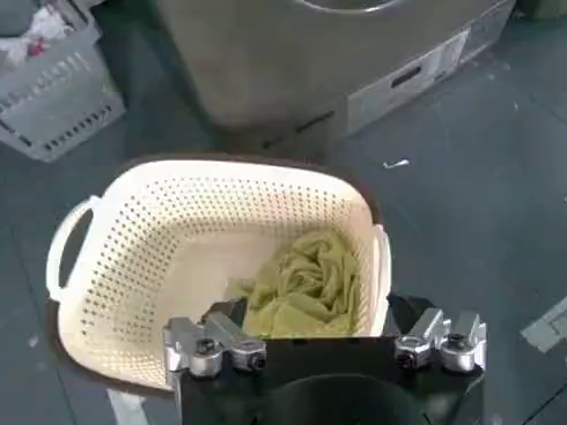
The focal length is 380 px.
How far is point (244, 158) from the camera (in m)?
0.500
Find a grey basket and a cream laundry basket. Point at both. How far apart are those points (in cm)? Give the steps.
Grey basket: at (45, 106), depth ≈ 65.8 cm
Cream laundry basket: at (194, 218), depth ≈ 63.8 cm
Gap across the image ≈ 33.0 cm
Depth gap = 65.8 − 63.8 = 2.0 cm
Total distance = √(gap across the image² + depth gap²) = √(33.0² + 2.0²) = 33.1 cm
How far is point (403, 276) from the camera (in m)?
0.649
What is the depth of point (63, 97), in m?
0.669
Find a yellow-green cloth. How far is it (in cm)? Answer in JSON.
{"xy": [300, 292], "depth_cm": 53.1}
